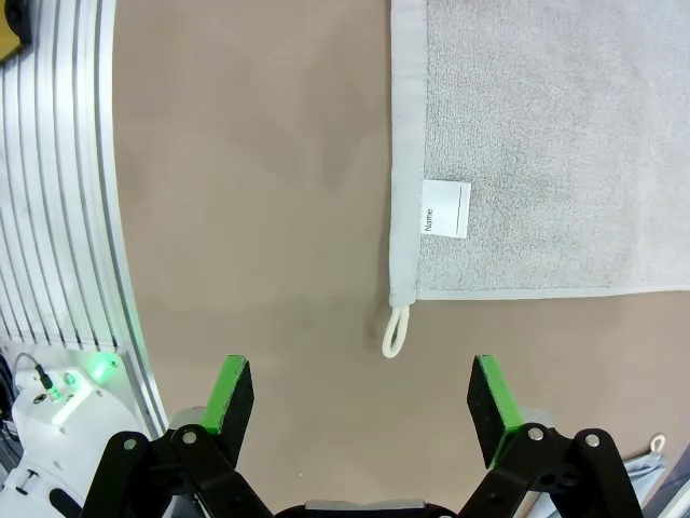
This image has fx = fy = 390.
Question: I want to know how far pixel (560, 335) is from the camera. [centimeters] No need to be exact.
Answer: 25 cm

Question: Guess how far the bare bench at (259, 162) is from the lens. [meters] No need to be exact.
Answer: 0.20 m

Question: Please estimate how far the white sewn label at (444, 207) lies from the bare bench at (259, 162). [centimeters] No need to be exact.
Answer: 11 cm

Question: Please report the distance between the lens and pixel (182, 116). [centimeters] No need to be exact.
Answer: 19 cm

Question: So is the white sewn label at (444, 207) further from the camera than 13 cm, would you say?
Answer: yes

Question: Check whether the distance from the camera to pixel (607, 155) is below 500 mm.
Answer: yes

